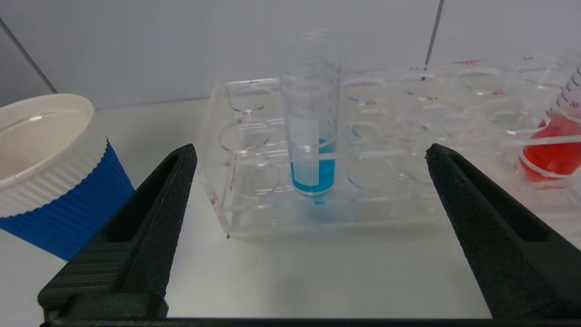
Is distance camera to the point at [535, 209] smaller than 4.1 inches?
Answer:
No.
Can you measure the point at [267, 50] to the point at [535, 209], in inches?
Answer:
10.0 inches.
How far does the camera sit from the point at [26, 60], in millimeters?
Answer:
301 millimeters.
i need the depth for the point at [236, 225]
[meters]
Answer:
0.215 meters.
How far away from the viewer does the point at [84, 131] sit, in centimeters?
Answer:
16.0 centimeters.
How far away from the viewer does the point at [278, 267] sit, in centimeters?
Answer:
19.2 centimeters.
